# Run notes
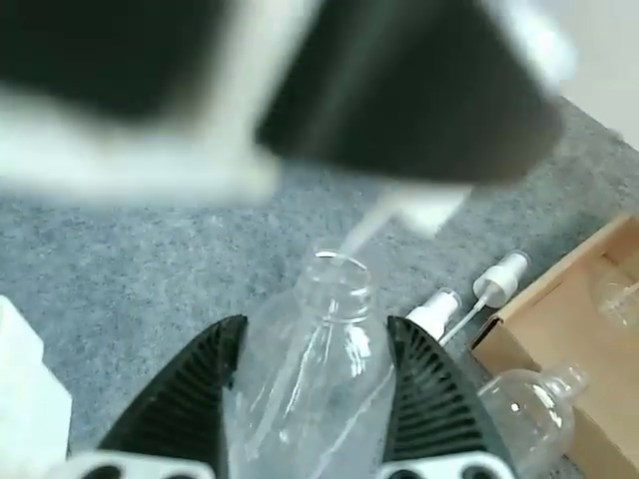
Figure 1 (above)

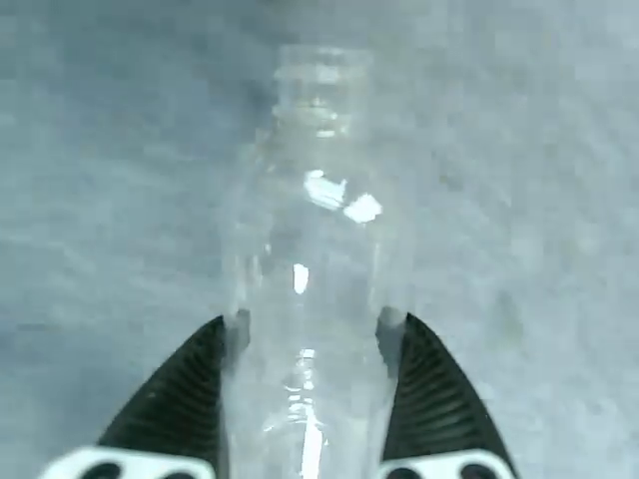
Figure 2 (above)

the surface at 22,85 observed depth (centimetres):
15.4
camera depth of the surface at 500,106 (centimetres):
16.5
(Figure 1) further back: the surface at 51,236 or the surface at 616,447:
surface at 51,236
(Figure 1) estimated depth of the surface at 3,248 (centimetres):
26.5
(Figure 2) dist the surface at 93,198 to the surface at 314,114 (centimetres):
8.6
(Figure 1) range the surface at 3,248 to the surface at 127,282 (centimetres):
7.7
